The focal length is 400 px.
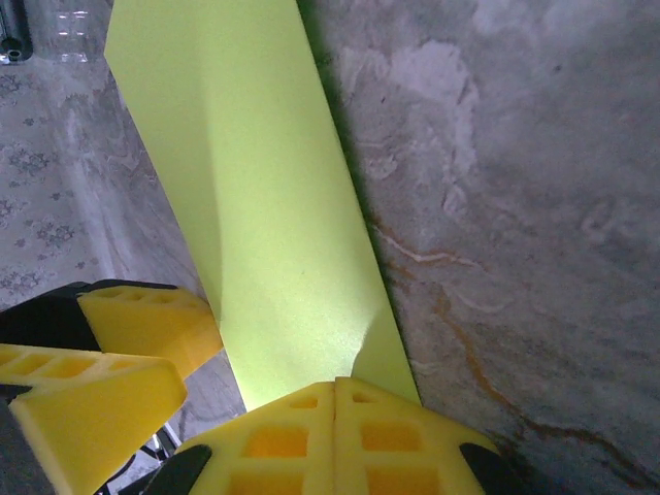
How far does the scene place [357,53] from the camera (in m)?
0.061

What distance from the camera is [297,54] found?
0.069 m

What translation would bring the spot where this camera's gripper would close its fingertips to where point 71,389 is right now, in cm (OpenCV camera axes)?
(-6.8, 0.1, 0.9)

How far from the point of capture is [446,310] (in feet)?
0.208

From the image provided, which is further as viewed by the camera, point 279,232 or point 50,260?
point 50,260

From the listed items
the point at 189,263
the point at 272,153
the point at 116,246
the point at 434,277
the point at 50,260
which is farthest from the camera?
the point at 50,260

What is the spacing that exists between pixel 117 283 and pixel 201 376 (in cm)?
7.6

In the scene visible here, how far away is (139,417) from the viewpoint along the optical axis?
11.3 cm

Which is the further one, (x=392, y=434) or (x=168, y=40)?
(x=168, y=40)

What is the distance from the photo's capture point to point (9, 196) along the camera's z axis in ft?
1.919

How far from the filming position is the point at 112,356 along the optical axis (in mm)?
121

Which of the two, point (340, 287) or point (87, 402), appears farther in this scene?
point (87, 402)

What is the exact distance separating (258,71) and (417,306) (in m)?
0.055

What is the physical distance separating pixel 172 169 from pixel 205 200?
0.072 feet

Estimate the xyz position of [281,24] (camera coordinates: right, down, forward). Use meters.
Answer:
(-0.009, -0.039, 0.069)

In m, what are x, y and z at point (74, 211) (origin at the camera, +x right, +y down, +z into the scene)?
(-0.368, -0.052, 0.572)

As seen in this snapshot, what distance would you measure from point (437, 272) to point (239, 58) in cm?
6.0

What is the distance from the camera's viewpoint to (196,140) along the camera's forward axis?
0.371ft

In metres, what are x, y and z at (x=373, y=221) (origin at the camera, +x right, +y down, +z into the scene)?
(0.007, -0.005, 0.070)

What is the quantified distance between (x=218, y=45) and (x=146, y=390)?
94 mm

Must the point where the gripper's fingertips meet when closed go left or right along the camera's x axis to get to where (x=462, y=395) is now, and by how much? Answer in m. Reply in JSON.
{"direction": "right", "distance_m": 0.021}

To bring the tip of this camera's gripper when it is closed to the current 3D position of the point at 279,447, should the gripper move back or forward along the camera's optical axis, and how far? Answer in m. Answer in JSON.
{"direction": "back", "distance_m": 0.021}

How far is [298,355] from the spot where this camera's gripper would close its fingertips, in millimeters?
18

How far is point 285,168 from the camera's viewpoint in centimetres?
8.3

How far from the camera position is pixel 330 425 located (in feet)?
0.230

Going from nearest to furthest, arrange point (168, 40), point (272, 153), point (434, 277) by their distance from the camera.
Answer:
1. point (434, 277)
2. point (272, 153)
3. point (168, 40)

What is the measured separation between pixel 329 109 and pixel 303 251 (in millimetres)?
31
